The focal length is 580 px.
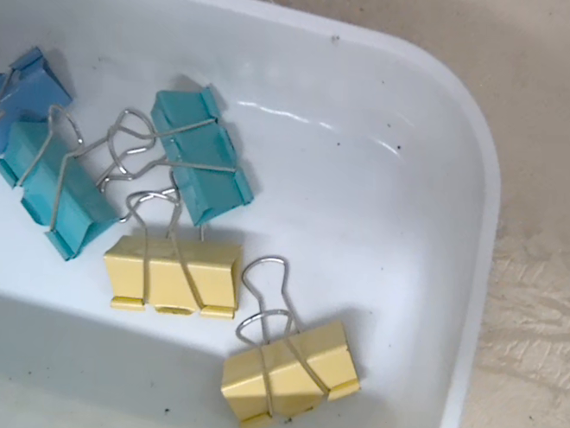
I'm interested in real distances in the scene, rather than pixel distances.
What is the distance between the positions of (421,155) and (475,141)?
53 mm

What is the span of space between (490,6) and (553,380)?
0.160 meters

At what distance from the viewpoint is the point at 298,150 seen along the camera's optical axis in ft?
0.856

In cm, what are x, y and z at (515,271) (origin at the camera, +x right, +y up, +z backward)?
(10.1, -2.3, -24.7)

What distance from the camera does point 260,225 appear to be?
25.8cm

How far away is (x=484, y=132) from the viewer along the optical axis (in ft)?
0.622

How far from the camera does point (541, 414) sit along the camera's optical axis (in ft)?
0.779

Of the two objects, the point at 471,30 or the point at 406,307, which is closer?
the point at 406,307

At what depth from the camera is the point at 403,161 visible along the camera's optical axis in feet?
0.832

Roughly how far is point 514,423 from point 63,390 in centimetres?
18.9

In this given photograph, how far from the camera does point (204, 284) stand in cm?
24.3

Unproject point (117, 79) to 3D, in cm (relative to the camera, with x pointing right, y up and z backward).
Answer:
(-7.4, 5.7, -27.1)

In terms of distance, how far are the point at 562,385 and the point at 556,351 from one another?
0.043ft

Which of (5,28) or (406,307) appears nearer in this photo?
(406,307)

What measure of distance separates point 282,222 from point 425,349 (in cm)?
7.9

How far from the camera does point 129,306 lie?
9.81 inches

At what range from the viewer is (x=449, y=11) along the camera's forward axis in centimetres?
26.7

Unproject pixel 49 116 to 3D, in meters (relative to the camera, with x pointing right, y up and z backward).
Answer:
(-0.101, 0.040, -0.266)

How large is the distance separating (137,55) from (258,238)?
91 mm

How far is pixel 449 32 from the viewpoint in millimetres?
265
